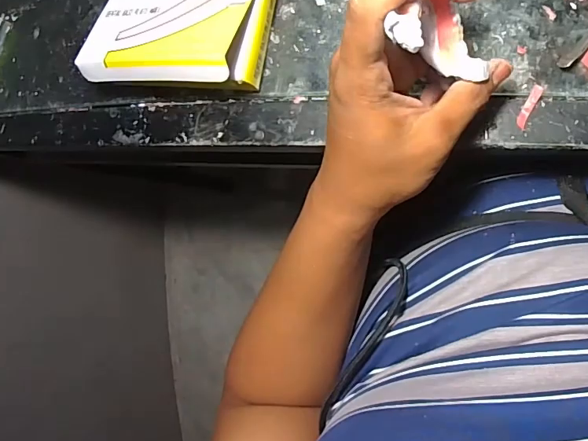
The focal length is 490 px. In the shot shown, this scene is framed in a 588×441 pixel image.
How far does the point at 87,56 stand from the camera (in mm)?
347

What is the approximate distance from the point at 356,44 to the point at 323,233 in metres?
0.126

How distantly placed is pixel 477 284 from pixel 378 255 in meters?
0.109

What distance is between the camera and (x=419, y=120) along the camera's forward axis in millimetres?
248

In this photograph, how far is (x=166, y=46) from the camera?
12.72 inches

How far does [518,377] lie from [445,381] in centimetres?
4.3

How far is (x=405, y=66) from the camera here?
0.903 ft

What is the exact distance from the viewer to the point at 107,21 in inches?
13.93

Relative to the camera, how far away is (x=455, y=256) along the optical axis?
1.071 ft

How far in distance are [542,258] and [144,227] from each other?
3.729 feet

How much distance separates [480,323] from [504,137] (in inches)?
4.82

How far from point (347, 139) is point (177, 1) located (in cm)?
19.1

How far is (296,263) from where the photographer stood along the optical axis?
0.331 metres

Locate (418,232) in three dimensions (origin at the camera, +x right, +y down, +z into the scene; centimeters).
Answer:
(9.9, 1.0, 38.0)

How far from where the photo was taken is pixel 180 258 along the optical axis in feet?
4.077

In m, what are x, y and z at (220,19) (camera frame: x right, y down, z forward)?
(-0.057, -0.136, 0.314)

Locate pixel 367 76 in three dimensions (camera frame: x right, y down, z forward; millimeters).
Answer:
(35, -71, 230)

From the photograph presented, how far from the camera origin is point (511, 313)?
0.274m
